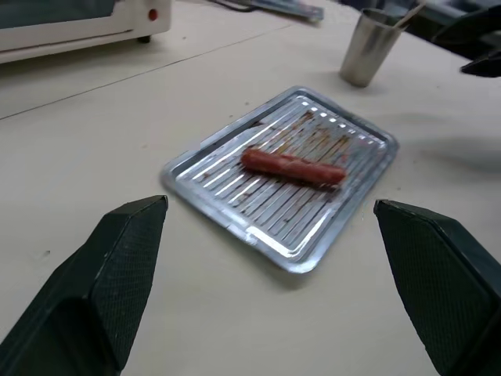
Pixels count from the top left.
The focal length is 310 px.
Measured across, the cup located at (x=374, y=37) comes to 2.1 in.
